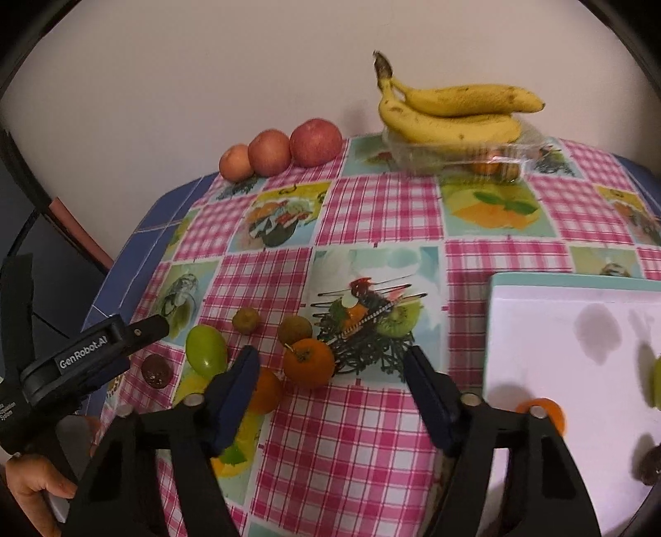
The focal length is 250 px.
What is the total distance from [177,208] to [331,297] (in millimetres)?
456

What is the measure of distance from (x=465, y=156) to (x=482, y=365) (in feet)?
0.646

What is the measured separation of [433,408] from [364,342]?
109 millimetres

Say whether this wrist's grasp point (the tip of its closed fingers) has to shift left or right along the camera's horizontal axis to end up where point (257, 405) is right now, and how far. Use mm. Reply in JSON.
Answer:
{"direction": "left", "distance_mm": 51}

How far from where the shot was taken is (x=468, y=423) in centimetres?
6.1

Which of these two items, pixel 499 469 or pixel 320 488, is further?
pixel 320 488

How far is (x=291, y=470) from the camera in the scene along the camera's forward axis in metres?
0.143

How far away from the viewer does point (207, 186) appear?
1.518 ft

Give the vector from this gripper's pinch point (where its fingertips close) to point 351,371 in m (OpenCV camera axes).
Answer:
(0.015, 0.026, 0.045)

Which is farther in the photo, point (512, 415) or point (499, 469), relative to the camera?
point (499, 469)

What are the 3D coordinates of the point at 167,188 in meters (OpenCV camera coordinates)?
(-0.449, -0.265, 0.562)

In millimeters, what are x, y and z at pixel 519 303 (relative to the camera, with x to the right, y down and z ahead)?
(143, 15, 150)

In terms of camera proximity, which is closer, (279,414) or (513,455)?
(513,455)

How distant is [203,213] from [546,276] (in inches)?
18.07

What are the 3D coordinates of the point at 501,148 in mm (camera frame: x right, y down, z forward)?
(174, -137, 185)

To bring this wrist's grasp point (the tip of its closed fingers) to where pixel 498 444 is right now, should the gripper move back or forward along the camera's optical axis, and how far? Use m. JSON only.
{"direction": "back", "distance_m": 0.072}

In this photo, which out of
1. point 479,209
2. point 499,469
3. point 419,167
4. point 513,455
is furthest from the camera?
point 419,167

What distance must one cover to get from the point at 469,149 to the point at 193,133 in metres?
0.524

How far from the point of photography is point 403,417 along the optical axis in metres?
0.144

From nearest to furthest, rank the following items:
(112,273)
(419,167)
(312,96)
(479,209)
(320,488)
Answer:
(320,488) → (479,209) → (419,167) → (312,96) → (112,273)

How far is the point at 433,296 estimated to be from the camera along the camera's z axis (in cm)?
18.3

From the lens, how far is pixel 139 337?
0.408ft

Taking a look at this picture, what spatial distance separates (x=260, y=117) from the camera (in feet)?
1.252

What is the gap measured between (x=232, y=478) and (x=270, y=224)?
26.7 cm

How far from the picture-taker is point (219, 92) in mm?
339

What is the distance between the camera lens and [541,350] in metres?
0.127

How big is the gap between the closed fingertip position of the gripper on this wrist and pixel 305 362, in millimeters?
36
